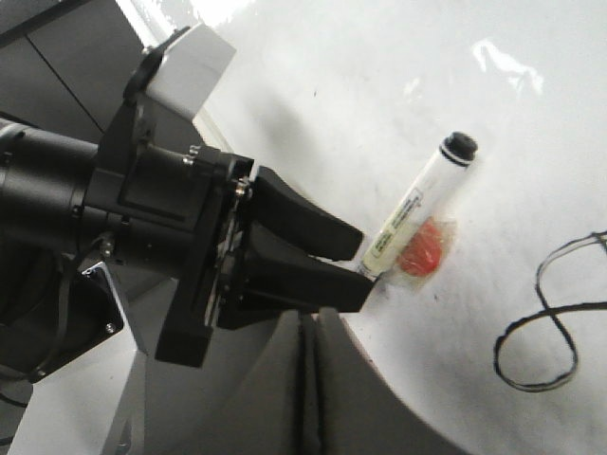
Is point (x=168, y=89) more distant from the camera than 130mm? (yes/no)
yes

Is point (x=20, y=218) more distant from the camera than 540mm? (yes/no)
no

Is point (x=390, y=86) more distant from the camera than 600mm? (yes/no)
no

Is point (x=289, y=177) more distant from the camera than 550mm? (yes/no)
no

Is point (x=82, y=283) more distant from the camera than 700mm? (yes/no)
no

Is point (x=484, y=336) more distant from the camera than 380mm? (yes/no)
no

